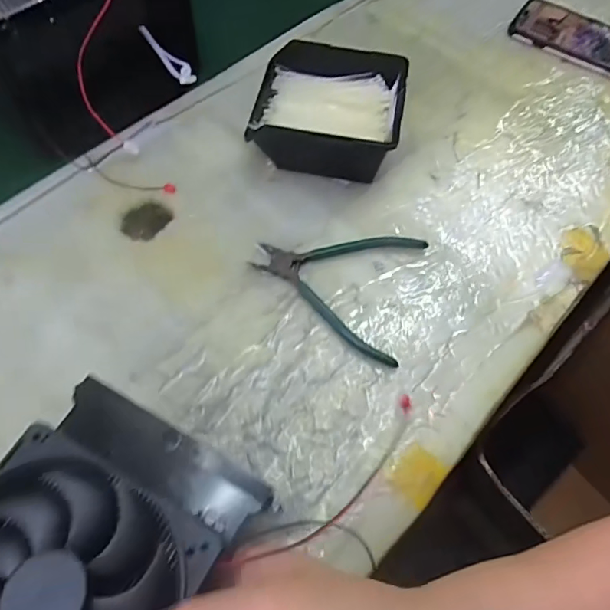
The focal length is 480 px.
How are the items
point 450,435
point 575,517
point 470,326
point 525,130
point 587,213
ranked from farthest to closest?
point 575,517 > point 525,130 > point 587,213 > point 470,326 > point 450,435

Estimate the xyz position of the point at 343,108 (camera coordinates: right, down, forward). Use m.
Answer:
(0.036, -0.184, 0.449)

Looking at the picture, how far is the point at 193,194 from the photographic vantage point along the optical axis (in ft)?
1.453

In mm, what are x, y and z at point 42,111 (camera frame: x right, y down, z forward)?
(-244, -180, 445)

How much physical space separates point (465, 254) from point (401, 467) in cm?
19.6

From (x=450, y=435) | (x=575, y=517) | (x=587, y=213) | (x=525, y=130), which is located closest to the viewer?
(x=450, y=435)

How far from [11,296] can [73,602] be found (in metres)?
0.259

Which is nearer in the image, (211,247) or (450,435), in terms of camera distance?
(450,435)

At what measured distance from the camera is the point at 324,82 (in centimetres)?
46.1

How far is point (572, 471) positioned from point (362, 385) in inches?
27.19

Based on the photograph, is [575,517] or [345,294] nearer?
[345,294]

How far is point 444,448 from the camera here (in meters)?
0.345

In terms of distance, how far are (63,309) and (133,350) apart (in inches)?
2.69

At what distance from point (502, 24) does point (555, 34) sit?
0.062 metres

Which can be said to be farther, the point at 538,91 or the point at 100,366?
the point at 538,91

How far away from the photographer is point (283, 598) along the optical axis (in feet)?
0.648

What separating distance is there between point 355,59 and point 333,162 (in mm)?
105

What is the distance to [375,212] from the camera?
44.6 centimetres

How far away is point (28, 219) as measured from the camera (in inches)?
16.42

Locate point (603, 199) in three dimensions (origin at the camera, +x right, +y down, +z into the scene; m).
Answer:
(0.286, -0.101, 0.458)

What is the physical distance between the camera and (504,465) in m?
0.910

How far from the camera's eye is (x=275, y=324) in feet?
1.266

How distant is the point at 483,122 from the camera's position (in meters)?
0.503
